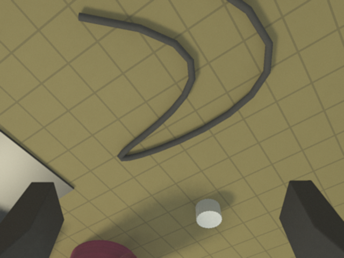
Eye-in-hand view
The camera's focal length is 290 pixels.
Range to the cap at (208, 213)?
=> 0.248 m
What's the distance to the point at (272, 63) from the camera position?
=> 0.191 m
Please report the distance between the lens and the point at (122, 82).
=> 0.199 m
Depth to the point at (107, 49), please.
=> 0.187 m
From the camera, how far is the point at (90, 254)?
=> 0.278 m
